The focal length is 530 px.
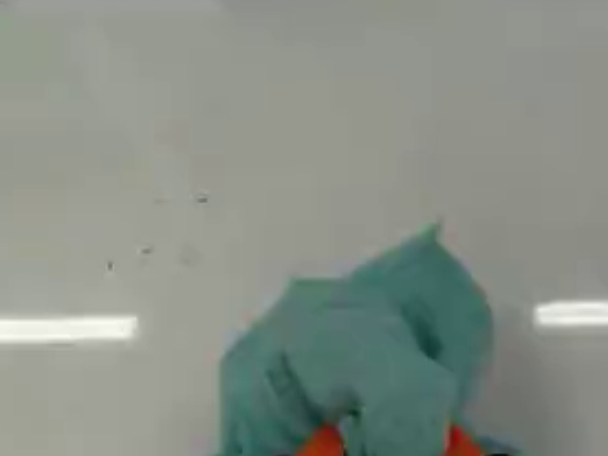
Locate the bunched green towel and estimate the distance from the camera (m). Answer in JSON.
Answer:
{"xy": [362, 355], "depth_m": 0.165}

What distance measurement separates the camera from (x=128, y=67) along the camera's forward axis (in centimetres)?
39.5

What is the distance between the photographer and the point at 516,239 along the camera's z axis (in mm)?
290

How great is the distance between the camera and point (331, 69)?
0.37 metres

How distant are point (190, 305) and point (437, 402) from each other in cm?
17.9

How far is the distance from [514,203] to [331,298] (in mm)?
165

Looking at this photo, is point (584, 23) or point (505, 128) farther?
point (584, 23)

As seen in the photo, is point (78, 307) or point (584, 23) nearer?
point (78, 307)

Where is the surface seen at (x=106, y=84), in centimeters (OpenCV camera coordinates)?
(-12.3, -8.7, 38.9)

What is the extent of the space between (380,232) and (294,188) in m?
0.06

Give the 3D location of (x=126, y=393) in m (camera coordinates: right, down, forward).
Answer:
(-0.090, 0.084, 0.272)

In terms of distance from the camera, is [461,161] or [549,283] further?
[461,161]

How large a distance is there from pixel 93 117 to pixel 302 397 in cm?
26.5

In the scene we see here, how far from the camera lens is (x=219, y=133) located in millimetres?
357

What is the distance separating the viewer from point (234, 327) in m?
0.29

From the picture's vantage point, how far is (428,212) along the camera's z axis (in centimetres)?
30.7

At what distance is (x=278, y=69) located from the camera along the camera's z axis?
37.9cm

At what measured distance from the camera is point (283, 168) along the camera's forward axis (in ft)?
1.11
